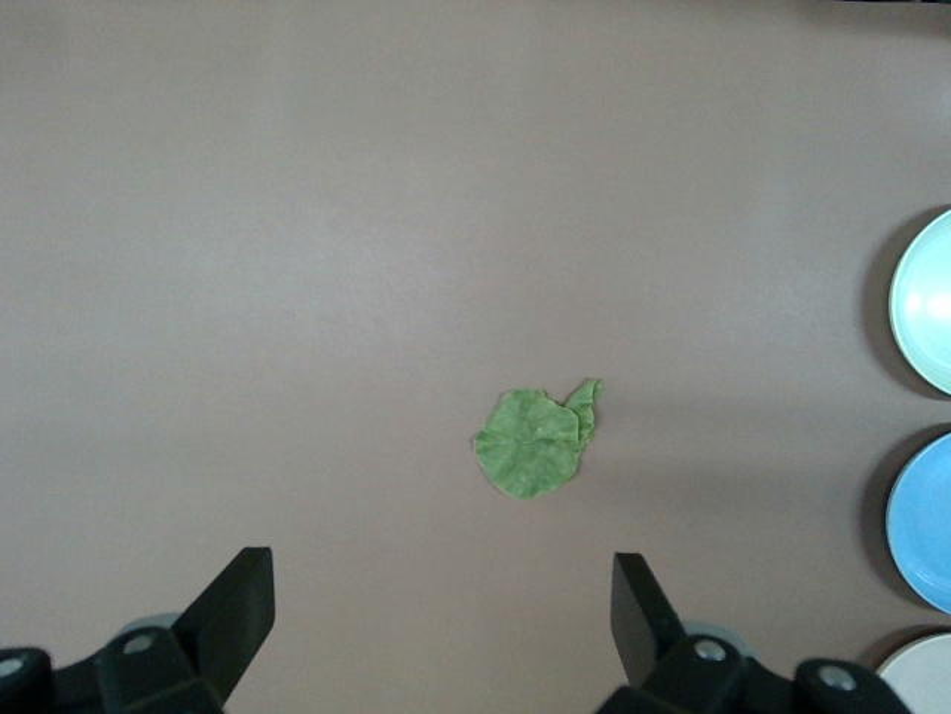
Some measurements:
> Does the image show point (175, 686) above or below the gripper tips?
Below
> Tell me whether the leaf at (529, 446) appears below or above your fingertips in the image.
Above
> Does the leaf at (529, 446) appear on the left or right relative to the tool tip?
Right
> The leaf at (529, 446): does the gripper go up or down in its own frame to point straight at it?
Down
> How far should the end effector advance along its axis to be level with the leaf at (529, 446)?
Approximately 42.8 cm
